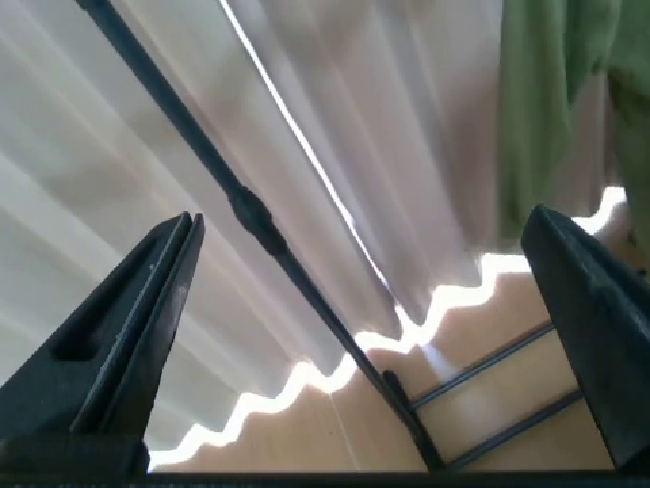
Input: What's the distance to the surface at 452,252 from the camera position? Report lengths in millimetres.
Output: 1088 millimeters
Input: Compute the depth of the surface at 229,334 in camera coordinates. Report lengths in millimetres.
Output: 1028 millimeters
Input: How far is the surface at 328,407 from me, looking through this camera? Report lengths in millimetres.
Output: 1157 millimeters
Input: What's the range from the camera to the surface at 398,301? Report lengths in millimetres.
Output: 1141 millimeters
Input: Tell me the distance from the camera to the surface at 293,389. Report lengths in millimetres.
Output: 1228 millimeters
